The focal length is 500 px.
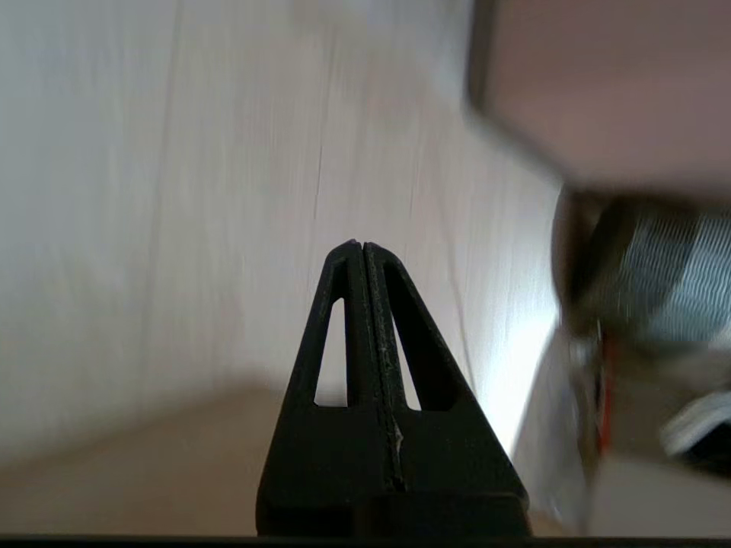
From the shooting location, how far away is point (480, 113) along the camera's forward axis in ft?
1.910

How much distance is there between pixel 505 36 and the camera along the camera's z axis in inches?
21.44

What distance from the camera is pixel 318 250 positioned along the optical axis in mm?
437

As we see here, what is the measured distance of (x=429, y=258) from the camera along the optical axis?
55.0 cm

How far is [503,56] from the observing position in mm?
546

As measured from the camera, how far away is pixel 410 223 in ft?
1.700

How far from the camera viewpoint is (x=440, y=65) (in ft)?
1.762
